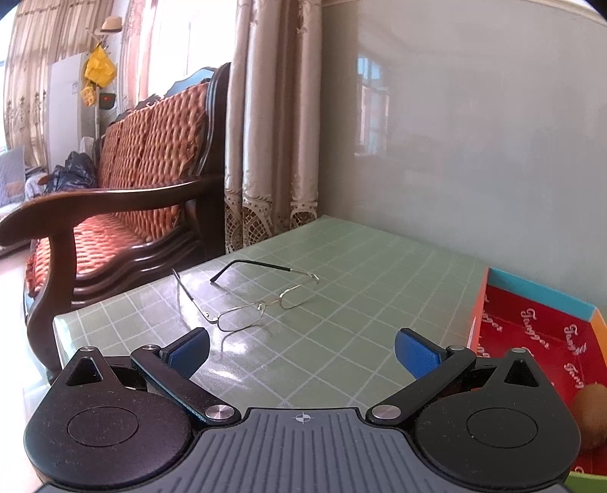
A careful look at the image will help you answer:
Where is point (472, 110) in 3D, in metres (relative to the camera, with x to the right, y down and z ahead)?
(0.300, -0.270, 0.386)

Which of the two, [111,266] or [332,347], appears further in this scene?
[111,266]

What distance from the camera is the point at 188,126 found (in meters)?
0.68

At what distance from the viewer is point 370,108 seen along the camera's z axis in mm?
512

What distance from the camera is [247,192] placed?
0.58m

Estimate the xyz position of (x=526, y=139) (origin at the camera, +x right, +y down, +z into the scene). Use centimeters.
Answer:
(37.9, -20.9, 33.7)

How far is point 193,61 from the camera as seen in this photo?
98.2 cm

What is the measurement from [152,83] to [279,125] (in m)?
1.36

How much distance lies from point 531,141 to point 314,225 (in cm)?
44.3

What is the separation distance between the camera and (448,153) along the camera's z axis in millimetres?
445

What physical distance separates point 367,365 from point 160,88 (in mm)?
1680

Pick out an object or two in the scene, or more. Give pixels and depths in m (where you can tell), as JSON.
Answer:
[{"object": "kiwi", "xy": [592, 413]}, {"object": "green checked tablecloth", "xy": [360, 303], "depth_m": 0.307}, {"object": "wooden sofa", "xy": [125, 197], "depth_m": 0.487}]

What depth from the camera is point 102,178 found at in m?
1.40

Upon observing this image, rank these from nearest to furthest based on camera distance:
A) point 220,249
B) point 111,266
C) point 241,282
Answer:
point 241,282
point 111,266
point 220,249

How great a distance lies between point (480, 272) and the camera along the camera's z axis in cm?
38.8

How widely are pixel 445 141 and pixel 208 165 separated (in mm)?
550

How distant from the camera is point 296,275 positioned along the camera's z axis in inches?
14.10

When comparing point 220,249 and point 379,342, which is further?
point 220,249
